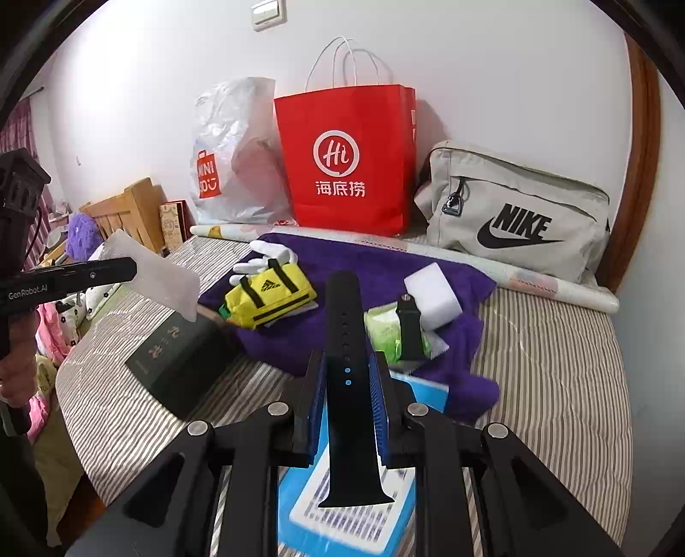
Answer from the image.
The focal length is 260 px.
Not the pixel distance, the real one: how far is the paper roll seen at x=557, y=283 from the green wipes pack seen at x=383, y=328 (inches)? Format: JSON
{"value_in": 11.2}
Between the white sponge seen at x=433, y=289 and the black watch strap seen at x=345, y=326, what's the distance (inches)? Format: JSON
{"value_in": 7.2}
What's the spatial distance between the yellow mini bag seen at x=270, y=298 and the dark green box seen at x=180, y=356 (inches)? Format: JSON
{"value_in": 5.0}
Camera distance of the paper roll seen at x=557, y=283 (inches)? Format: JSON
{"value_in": 12.1}
